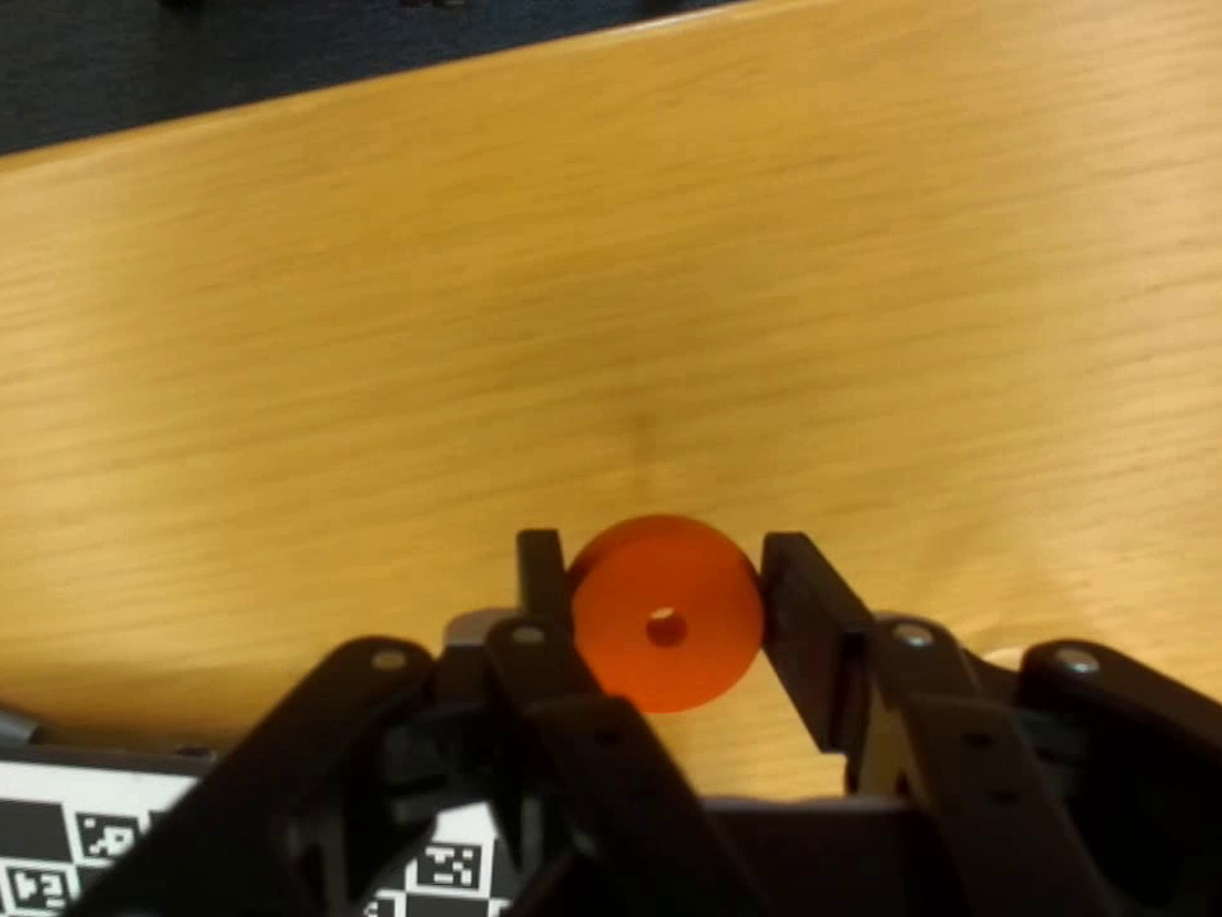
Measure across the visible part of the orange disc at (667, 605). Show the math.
Real size ≈ 3.6 cm
Edges: (660, 514), (676, 712)
Size in the image = √((676 − 660)² + (712 − 514)²) = 199 px
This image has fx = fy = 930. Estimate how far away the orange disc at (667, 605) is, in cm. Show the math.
Distance from the camera = focal length × real size ÷ size in the image = 930 × 3.6 ÷ 199 = 16.8 cm
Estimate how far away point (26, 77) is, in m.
1.188
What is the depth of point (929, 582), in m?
0.208
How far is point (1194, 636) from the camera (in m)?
0.209
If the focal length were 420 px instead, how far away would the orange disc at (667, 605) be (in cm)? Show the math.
Distance from the camera = focal length × real size ÷ size in the image = 420 × 3.6 ÷ 199 = 7.6 cm
